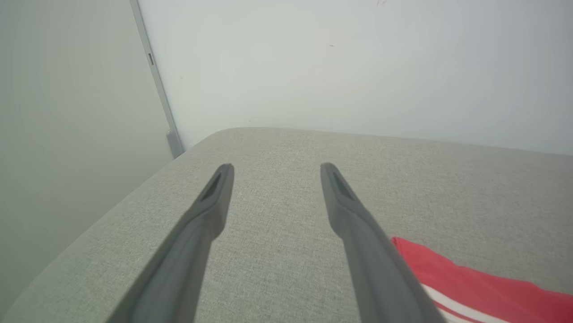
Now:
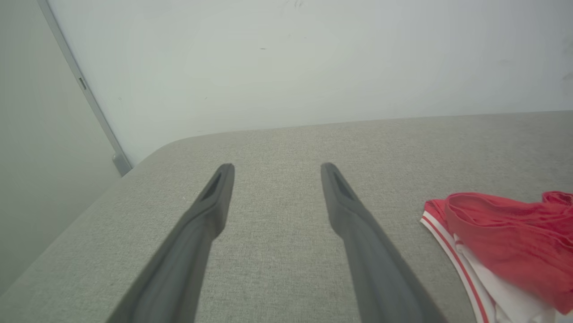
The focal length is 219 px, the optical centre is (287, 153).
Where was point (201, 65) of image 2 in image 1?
[264, 55]
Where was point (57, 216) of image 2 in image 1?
[111, 180]
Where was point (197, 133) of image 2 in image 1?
[248, 123]
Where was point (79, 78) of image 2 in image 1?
[149, 54]
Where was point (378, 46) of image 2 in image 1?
[465, 58]
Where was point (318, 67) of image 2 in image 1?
[388, 72]
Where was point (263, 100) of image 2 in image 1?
[321, 99]
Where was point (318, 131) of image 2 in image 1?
[384, 144]
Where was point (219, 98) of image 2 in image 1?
[276, 91]
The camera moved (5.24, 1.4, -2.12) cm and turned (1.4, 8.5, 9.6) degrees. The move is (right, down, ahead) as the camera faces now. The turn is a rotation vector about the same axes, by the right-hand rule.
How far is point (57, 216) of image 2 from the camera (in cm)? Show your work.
In image 1: (111, 180)
Lens distortion: too large to triangulate
Depth by eye ≈ 60.2 cm
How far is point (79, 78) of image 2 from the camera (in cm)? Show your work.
In image 1: (149, 54)
Lens distortion: too large to triangulate
Depth by eye ≈ 67.5 cm
